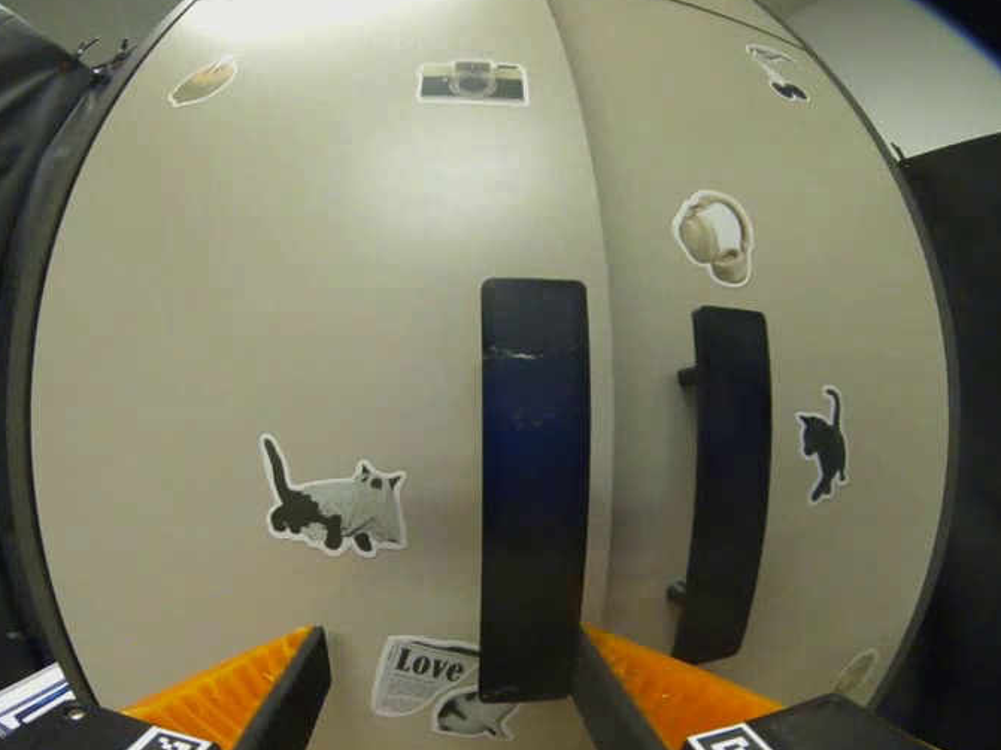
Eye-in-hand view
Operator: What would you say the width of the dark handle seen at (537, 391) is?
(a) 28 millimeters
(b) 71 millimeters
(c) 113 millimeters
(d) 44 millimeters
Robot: a
